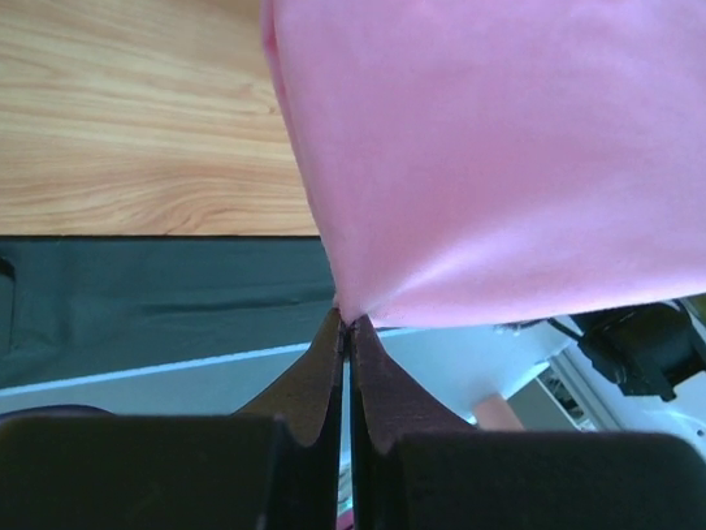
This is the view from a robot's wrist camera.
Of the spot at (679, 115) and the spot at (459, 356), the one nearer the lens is the spot at (679, 115).
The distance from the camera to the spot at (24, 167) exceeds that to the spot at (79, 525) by 16.2 centimetres.
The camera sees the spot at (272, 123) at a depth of 22.9 centimetres.
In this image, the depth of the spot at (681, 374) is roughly 45.3 centimetres.
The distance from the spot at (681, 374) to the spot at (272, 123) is 43.2 centimetres.
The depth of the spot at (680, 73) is 21.9 centimetres.
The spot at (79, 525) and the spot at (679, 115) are 25.4 centimetres apart.
